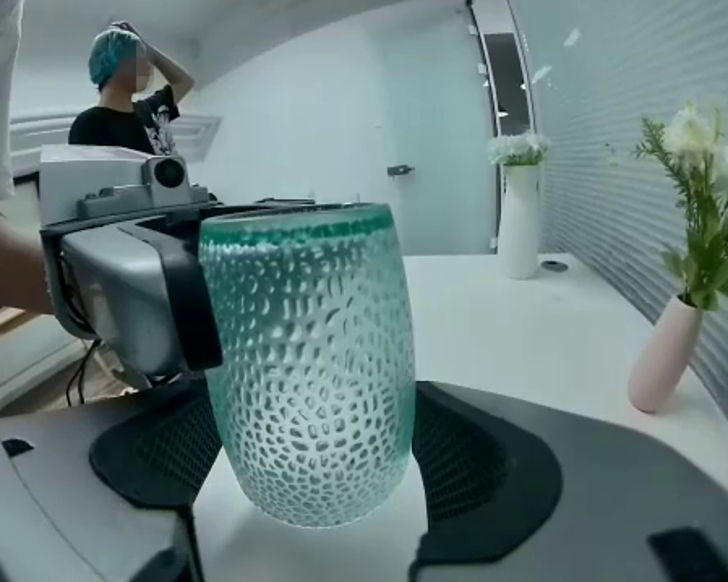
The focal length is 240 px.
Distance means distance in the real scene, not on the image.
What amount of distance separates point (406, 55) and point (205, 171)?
104.52 inches

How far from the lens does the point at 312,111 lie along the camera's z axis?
1.885 metres

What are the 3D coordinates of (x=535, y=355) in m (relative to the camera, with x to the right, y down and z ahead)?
(0.249, 0.096, 0.328)

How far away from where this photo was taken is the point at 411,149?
6.162 ft

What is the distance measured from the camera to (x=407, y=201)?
2099 millimetres

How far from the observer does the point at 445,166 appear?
6.141 ft

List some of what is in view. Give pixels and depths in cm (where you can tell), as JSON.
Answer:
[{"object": "white vase", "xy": [518, 222], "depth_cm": 47.8}, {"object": "cup", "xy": [307, 365]}]

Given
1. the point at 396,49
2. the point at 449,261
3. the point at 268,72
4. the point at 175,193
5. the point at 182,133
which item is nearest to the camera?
the point at 175,193

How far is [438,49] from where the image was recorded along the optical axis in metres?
1.415

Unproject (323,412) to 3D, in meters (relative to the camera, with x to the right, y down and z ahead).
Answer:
(-0.010, 0.033, 0.062)

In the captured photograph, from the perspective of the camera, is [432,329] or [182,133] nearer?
[432,329]

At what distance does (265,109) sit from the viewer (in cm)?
195.9

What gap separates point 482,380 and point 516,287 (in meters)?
0.279

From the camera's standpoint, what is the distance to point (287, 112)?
6.348ft

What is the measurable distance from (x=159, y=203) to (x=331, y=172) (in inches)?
90.83

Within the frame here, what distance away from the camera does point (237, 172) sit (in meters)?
2.365

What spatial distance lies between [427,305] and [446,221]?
183.0 centimetres
